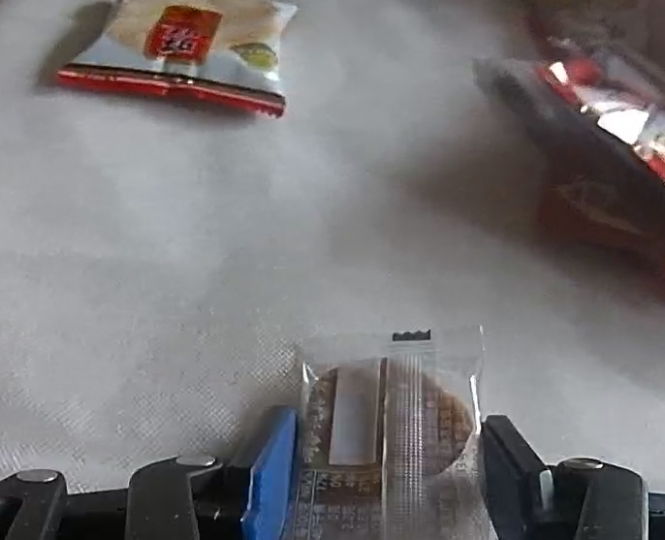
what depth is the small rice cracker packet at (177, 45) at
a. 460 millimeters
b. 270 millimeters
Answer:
b. 270 millimeters
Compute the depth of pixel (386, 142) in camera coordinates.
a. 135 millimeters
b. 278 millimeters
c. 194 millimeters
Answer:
b. 278 millimeters
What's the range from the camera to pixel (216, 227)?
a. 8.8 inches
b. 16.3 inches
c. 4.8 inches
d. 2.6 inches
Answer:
a. 8.8 inches
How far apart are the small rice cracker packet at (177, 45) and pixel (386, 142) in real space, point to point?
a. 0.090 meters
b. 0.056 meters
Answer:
a. 0.090 meters
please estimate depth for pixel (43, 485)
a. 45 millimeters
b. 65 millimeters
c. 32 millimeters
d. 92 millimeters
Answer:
d. 92 millimeters
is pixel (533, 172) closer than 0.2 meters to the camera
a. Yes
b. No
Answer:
b. No
